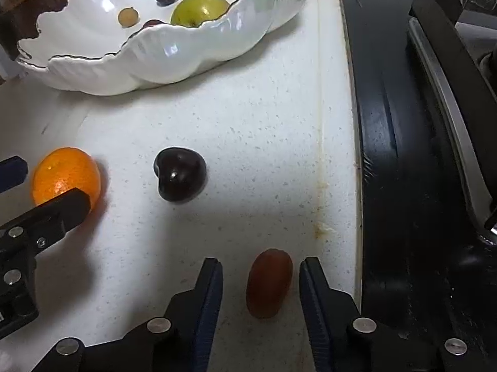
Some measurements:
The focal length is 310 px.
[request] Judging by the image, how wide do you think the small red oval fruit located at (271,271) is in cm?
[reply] 1.7cm.
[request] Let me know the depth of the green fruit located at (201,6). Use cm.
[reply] 19.5cm.
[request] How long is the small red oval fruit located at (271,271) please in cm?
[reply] 3.0cm.
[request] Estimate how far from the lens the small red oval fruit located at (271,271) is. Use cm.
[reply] 12.3cm.
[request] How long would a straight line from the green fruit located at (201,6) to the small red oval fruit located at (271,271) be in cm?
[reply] 18.3cm.
